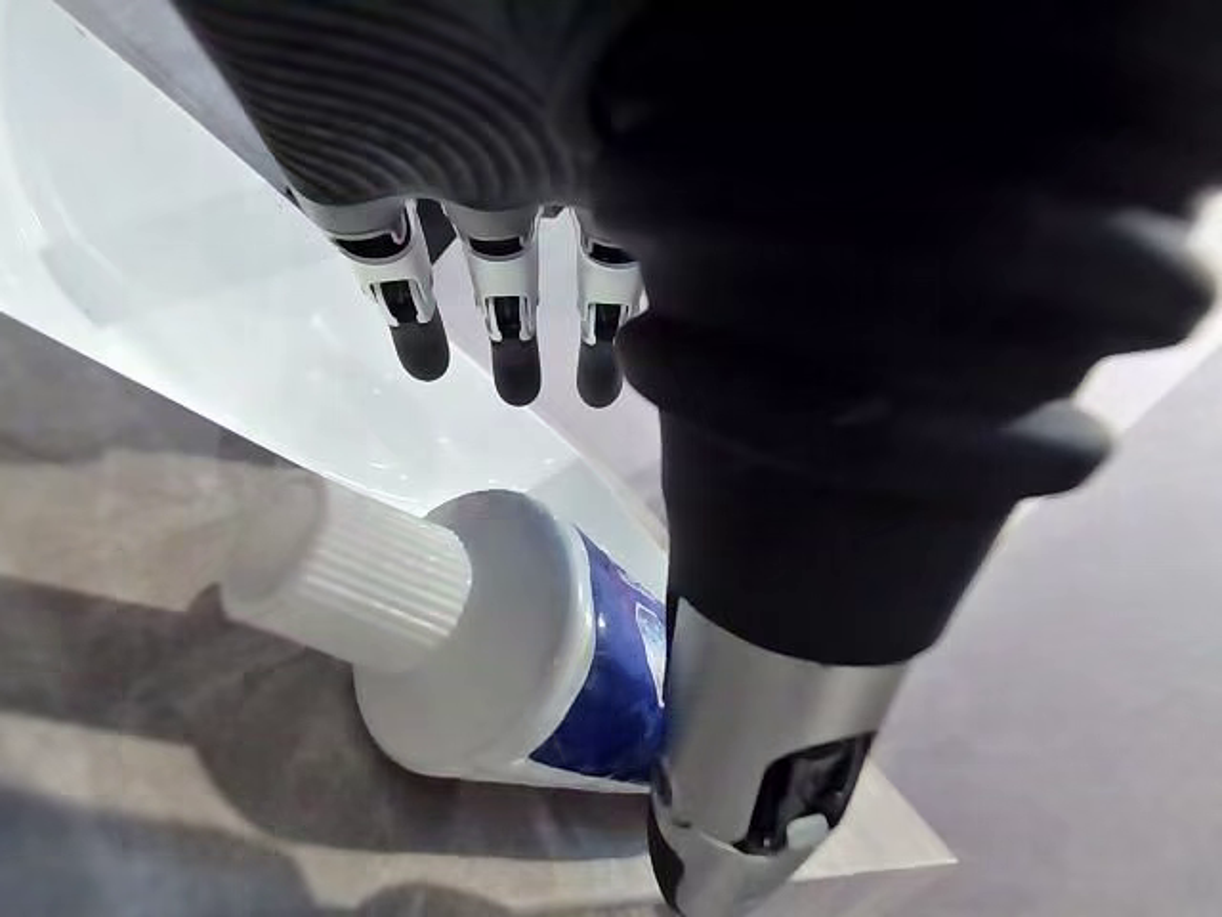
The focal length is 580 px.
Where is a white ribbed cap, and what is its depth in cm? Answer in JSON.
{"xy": [337, 572], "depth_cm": 6.1}
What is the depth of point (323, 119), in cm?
6.8
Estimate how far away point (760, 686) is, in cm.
6.4
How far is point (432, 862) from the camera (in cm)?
6.7
